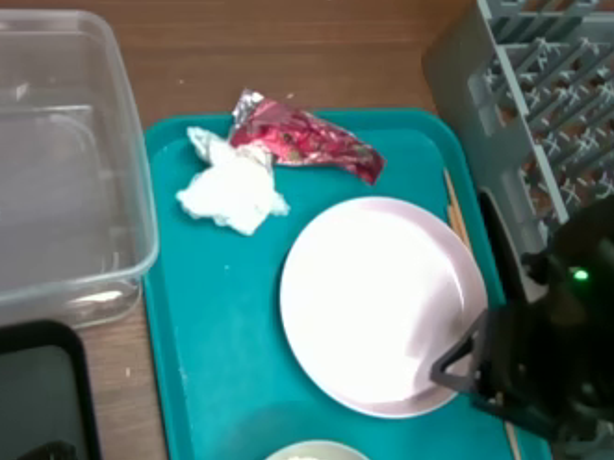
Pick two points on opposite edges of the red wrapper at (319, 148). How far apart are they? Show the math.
True size ≈ 13.4 cm
Edges: (234, 116), (379, 171)
Size in the image = √((379 - 234)² + (171 - 116)²) = 155 px
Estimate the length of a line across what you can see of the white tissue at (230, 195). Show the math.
True size ≈ 6.7 cm
Edges: (222, 225), (246, 145)
Size in the image = √((246 - 222)² + (225 - 145)²) = 84 px
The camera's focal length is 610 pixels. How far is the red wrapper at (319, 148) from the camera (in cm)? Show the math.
Depth = focal length · true size / size in the image = 610 · 13.4 / 155 = 52.7 cm
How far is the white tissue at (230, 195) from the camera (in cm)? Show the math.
Depth = focal length · true size / size in the image = 610 · 6.7 / 84 = 48.7 cm
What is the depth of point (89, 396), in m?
0.413
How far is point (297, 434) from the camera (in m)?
0.463
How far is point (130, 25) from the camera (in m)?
0.517
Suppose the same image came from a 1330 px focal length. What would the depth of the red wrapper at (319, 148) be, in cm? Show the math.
Depth = focal length · true size / size in the image = 1330 · 13.4 / 155 = 115.0 cm
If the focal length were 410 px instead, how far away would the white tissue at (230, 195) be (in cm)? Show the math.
Depth = focal length · true size / size in the image = 410 · 6.7 / 84 = 32.7 cm
